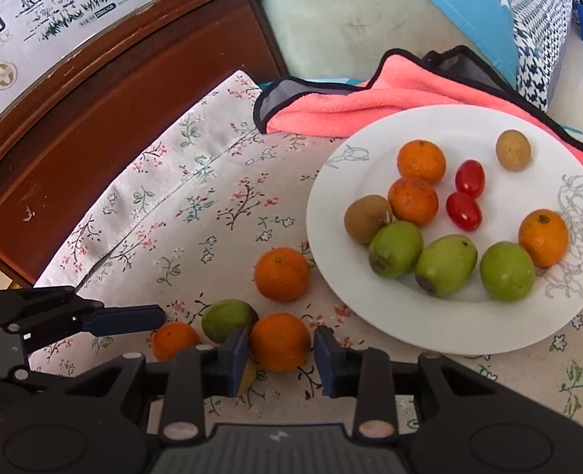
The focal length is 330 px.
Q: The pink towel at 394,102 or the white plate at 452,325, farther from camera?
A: pink towel
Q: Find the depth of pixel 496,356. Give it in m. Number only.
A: 0.137
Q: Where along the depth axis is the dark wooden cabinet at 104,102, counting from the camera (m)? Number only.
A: 0.289
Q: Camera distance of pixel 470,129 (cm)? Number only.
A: 22.7
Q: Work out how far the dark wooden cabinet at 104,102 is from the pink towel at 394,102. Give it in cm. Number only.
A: 28.7
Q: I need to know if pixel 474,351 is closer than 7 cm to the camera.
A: No
